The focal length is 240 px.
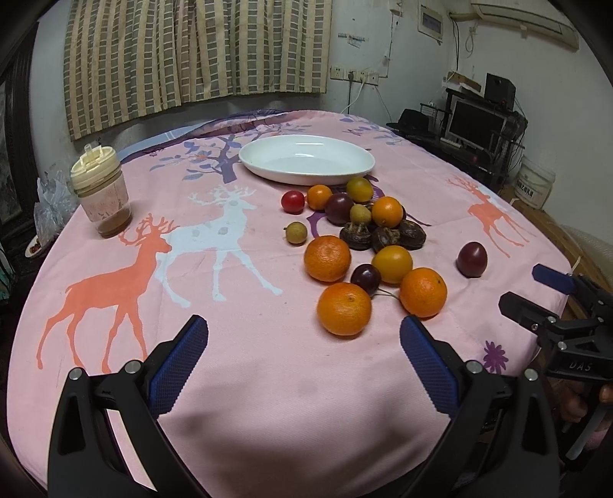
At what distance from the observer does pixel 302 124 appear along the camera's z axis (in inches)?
28.91

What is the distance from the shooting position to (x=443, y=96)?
124.7cm

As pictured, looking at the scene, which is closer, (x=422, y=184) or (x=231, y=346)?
(x=231, y=346)

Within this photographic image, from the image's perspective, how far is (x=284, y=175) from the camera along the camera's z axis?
1.075ft

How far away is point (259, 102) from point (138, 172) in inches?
36.02

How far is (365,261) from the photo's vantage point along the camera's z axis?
243 millimetres

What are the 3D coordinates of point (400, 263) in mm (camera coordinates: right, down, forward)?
(89, 10, 204)

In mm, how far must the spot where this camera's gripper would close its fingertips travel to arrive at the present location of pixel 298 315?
65

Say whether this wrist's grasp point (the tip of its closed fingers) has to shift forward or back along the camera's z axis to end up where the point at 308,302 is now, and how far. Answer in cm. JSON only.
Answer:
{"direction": "forward", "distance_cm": 7.2}

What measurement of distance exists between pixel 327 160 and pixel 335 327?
1.263 feet

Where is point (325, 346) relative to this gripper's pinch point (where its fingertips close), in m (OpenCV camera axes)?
(0.017, 0.038, 0.040)

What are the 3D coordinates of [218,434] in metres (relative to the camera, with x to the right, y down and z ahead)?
(-0.054, 0.117, 0.111)

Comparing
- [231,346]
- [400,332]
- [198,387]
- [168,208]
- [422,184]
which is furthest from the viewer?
[422,184]

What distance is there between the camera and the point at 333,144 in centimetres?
49.3

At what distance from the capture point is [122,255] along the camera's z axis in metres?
0.232

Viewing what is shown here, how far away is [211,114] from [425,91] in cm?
144.3

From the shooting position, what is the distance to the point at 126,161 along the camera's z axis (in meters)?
0.470

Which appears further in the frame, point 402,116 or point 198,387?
point 402,116

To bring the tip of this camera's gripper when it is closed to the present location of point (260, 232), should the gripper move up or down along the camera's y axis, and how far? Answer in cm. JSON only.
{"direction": "up", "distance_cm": 5.8}

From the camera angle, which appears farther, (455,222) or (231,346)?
(455,222)

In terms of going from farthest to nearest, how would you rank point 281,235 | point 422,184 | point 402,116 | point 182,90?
point 402,116 > point 182,90 > point 422,184 > point 281,235

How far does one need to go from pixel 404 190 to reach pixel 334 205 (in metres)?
0.182

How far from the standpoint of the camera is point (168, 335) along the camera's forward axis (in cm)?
16.6

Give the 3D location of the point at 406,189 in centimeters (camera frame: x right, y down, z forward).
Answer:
(18.6, -11.2, 38.6)

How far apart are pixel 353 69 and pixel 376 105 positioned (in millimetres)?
294

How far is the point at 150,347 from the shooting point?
155mm

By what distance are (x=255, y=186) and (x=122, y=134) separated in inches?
45.01
